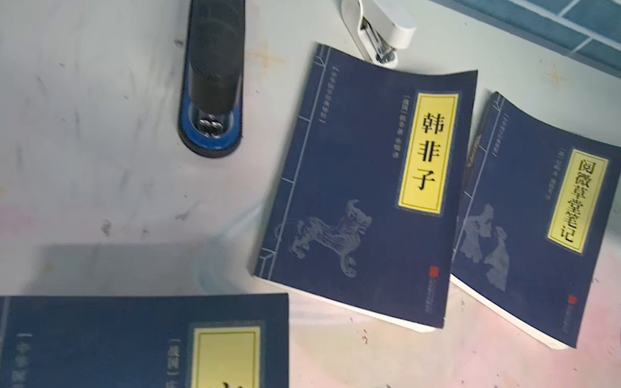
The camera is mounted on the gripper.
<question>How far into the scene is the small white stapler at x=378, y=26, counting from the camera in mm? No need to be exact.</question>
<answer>294 mm</answer>
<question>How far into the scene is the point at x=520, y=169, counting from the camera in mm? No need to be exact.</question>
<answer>315 mm</answer>
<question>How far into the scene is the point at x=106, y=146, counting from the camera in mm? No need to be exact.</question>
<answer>229 mm</answer>
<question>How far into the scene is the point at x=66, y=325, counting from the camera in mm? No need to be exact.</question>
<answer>150 mm</answer>
